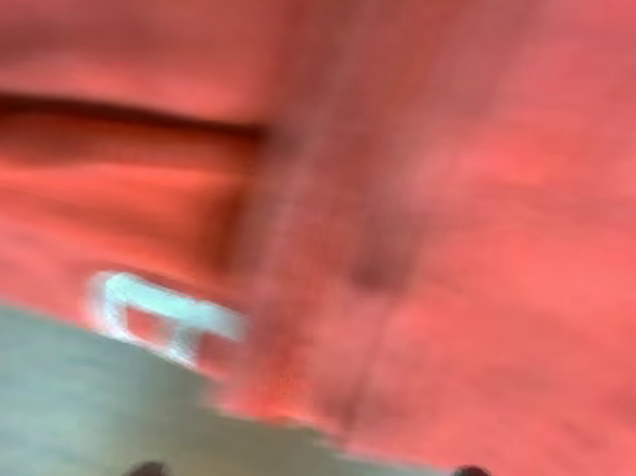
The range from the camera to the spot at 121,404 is 0.207m.
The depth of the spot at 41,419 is 0.225m.
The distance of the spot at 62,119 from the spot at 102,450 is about 0.149m.
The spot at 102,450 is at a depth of 0.226m.
